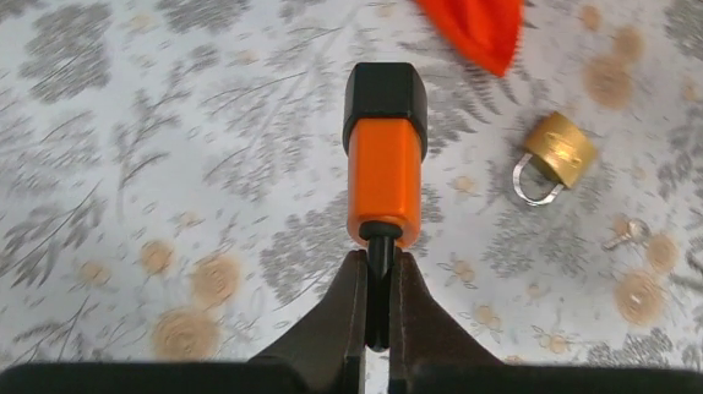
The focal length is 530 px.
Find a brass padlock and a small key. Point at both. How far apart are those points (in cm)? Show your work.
Brass padlock: pixel (557, 146), depth ≈ 38.5 cm
Small key: pixel (637, 231), depth ≈ 40.9 cm
Gap in the image plane ≈ 9.5 cm
Depth gap = 40.9 - 38.5 = 2.4 cm
Straight-line distance = √(gap in the image plane² + depth gap²) = √(9.5² + 2.4²) = 9.8 cm
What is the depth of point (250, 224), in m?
0.34
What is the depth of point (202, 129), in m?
0.35
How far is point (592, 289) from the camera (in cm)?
39.3
